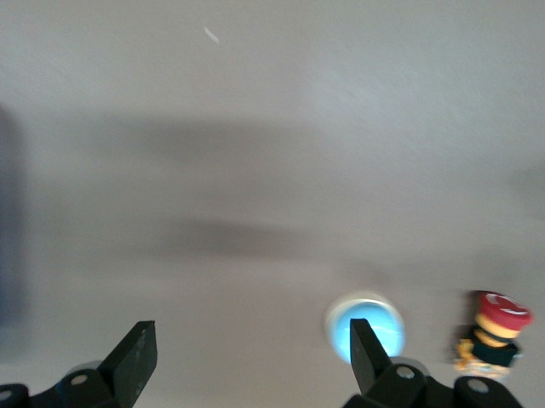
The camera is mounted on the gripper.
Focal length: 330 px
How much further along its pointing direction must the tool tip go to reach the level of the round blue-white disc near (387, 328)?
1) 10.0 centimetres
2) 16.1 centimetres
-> 1
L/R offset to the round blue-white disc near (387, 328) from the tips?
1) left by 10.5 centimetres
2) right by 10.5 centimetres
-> 2
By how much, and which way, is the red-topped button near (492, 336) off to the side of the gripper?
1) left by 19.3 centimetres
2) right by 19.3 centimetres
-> 2
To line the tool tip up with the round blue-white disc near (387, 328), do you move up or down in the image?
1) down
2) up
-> 1
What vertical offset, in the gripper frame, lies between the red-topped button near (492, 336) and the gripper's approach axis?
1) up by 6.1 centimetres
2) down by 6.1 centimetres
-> 2
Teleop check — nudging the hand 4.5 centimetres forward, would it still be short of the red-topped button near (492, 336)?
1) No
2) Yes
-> 2
